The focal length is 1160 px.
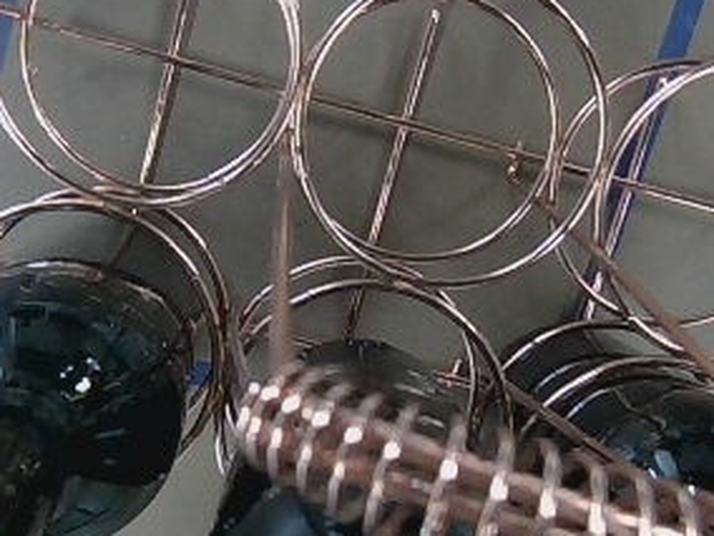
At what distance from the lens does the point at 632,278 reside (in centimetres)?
44.4

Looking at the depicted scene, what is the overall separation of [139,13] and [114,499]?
0.21 m

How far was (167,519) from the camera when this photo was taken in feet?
1.48

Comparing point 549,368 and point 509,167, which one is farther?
point 509,167

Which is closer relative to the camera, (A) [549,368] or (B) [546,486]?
(B) [546,486]

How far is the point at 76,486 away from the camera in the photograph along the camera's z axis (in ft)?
0.86

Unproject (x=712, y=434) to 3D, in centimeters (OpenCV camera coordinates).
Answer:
(9.1, 4.3, 30.0)

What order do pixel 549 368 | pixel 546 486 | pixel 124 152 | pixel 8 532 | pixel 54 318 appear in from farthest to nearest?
pixel 124 152 > pixel 549 368 > pixel 54 318 > pixel 8 532 > pixel 546 486

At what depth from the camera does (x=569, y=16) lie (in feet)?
1.41

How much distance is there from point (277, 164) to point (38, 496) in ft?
0.77

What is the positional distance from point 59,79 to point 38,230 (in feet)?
0.18

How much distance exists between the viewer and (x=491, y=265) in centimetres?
44.4

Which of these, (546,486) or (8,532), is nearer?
(546,486)

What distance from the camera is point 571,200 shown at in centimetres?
44.4

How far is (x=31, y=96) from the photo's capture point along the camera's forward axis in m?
0.41

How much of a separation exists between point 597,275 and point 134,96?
0.18m

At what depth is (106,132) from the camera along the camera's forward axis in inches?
16.94

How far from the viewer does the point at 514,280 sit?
17.57 inches

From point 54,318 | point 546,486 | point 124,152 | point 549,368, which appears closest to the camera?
point 546,486

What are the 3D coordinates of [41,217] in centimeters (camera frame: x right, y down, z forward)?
(-11.8, -1.9, 43.4)

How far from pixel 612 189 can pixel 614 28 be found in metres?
0.06

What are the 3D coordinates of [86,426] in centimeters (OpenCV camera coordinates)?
(-6.1, 3.6, 25.9)

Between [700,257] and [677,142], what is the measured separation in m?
0.04
